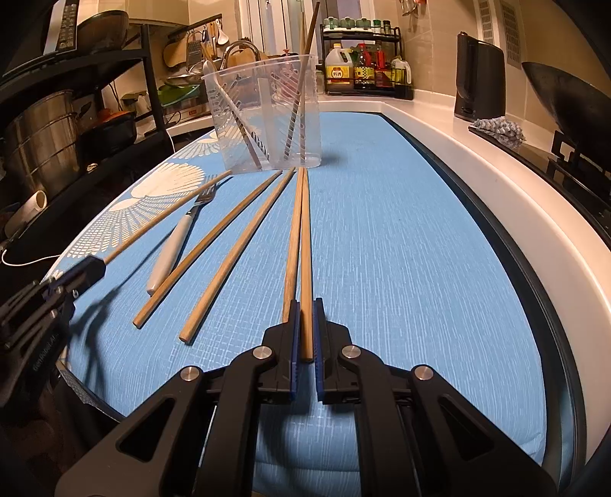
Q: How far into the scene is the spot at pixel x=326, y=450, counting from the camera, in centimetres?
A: 7.2 centimetres
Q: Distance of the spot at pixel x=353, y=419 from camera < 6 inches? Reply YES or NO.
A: YES
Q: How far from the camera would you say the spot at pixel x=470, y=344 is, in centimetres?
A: 9.9 centimetres
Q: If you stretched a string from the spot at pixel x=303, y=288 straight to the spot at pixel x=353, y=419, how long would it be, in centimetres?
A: 8.2 centimetres
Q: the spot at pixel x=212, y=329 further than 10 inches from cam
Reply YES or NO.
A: NO
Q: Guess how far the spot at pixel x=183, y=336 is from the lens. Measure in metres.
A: 0.114 metres
